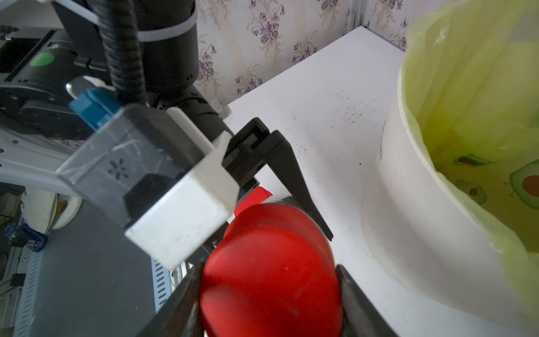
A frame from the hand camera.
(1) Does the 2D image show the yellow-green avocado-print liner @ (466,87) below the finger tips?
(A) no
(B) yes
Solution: (A)
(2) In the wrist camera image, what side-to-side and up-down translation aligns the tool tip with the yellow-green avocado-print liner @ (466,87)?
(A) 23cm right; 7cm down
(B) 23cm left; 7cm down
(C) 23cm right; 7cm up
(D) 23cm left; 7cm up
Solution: (C)
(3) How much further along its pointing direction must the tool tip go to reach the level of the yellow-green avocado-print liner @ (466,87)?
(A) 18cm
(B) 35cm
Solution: (A)
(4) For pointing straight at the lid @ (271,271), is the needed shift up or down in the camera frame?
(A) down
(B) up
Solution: (B)
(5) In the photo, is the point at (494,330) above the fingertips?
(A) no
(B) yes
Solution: (A)
